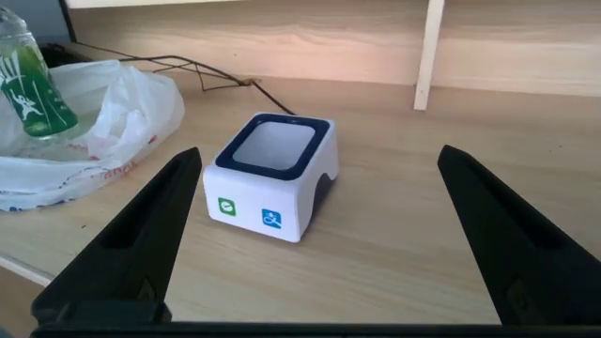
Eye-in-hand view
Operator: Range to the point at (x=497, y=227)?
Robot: 86 millimetres.
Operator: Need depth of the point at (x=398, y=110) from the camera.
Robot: 465 millimetres.
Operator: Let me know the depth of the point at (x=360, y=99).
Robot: 511 millimetres.
